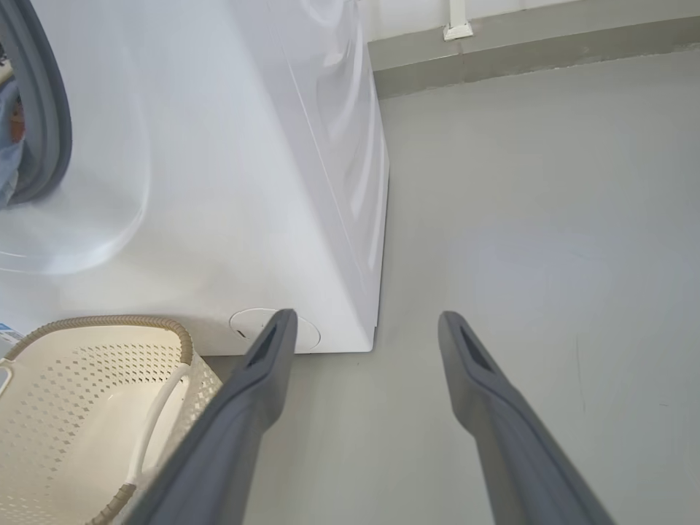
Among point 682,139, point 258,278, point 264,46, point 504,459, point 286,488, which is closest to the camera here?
point 504,459

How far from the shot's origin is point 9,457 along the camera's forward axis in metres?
0.411

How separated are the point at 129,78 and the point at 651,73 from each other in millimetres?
933

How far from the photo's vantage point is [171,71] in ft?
0.644

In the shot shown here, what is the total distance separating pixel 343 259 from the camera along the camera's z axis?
338mm

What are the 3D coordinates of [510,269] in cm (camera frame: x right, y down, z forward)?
(22.2, 1.0, 48.2)

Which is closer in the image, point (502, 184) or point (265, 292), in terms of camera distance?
point (265, 292)

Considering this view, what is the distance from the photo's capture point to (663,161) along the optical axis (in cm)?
53.4

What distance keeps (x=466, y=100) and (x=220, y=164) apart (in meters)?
0.721

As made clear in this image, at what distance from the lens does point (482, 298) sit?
0.465m

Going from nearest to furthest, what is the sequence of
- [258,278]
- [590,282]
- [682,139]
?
[258,278] < [590,282] < [682,139]

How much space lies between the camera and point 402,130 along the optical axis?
77.9 centimetres

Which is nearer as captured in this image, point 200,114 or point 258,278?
point 200,114

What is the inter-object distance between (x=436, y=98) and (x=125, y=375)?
2.731ft

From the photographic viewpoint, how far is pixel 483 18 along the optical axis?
2.970ft

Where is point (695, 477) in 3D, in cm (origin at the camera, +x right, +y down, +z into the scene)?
(30.2, 18.8, 28.7)

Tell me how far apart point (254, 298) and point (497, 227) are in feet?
1.238

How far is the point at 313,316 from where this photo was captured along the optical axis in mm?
381

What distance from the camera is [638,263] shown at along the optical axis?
43.7 cm

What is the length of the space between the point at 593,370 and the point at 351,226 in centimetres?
30.1

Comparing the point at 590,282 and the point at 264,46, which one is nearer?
the point at 264,46

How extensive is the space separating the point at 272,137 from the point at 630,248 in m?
0.482

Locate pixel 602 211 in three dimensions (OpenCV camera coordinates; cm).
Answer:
(37.0, -7.5, 50.4)
